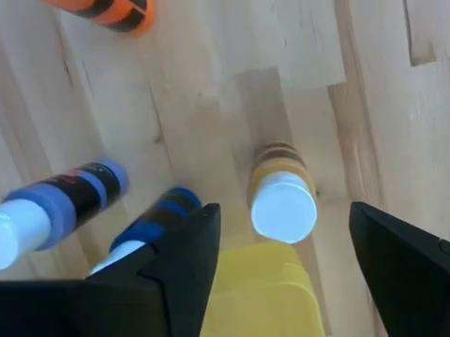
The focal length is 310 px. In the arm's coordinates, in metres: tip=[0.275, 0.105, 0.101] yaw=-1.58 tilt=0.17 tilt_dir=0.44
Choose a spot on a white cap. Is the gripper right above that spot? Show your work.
White cap: at (7, 229)
Spot straight below the gripper: (292, 204)
Gap right in the image ≈ -0.122 m
Gap up in the image ≈ -0.013 m
Image right, in the arm's axes = (cos(yaw), sin(yaw)) = (cos(-1.58), sin(-1.58)) = (-0.009, -1.000)
Image up, in the arm's axes = (-sin(yaw), cos(yaw)) = (1.000, -0.009)
Move = gap right * image right + gap up * image up = -0.122 * (-0.009, -1.000) + (-0.013) * (1.000, -0.009) = (-0.012, 0.122) m
Goal = tip + move = (0.275, 0.105) + (-0.012, 0.122) = (0.263, 0.227) m
Distance to move = sqrt((-0.012)^2 + 0.122^2) = 0.123 m
Lined up (within 0.02 m)? 0.123 >= 0.02, so no
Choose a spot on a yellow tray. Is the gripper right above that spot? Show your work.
Yellow tray: at (258, 271)
Spot straight below the gripper: (292, 204)
Gap right in the image ≈ -0.018 m
Gap up in the image ≈ -0.061 m
Image right, in the arm's axes = (cos(yaw), sin(yaw)) = (cos(-1.58), sin(-1.58)) = (-0.009, -1.000)
Image up, in the arm's axes = (-sin(yaw), cos(yaw)) = (1.000, -0.009)
Move = gap right * image right + gap up * image up = -0.018 * (-0.009, -1.000) + (-0.061) * (1.000, -0.009) = (-0.061, 0.019) m
Goal = tip + move = (0.275, 0.105) + (-0.061, 0.019) = (0.214, 0.124) m
Distance to move = sqrt((-0.061)^2 + 0.019^2) = 0.064 m
Lined up (within 0.02 m)? 0.064 >= 0.02, so no
